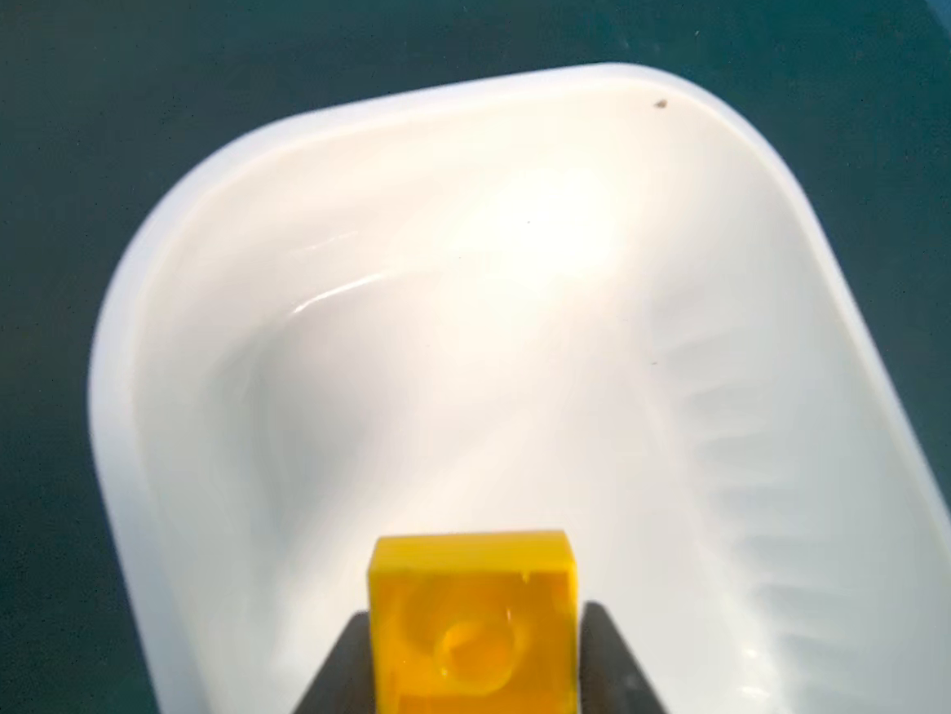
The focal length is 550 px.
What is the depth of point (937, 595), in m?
0.13
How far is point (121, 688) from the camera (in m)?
0.13
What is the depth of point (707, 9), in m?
0.24
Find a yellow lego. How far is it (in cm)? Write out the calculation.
Location: (471, 598)
Endpoints: (373, 648), (576, 641)
Span in the image = √((576 − 373)² + (648 − 641)²) = 203 px
Real span ≈ 3.0 cm
Distance = focal length × real span ÷ span in the image = 550 × 3.0 ÷ 203 = 8.1 cm
